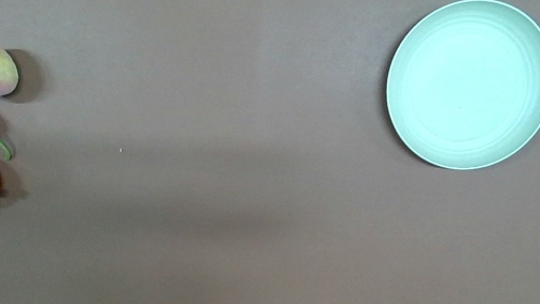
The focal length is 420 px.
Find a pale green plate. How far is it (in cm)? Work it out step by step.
Location: (472, 75)
Edge pixels: (471, 0), (471, 168)
Apparent size = 168 − 0 = 168 px
Actual size ≈ 22.7 cm
Distance = focal length × actual size ÷ apparent size = 420 × 22.7 ÷ 168 = 56.8 cm
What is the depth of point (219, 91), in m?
0.60
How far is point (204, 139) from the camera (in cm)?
62.3
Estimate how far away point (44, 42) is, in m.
0.60
